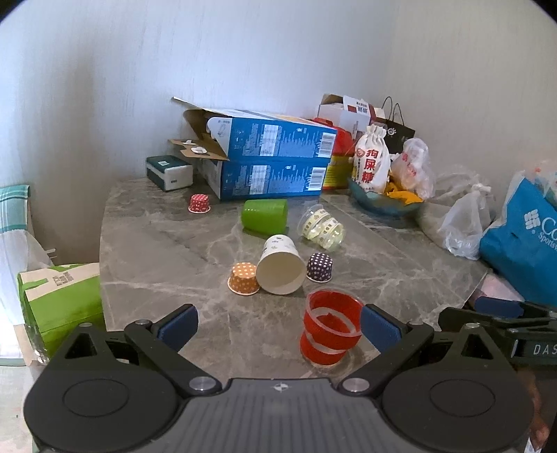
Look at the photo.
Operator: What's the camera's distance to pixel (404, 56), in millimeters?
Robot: 839
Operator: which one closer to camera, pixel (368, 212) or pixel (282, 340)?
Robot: pixel (282, 340)
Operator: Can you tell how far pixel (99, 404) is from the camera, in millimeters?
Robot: 43
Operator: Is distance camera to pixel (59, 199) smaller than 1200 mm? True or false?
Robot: True.
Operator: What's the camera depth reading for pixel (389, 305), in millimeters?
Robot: 386
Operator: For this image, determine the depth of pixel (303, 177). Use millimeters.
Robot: 684
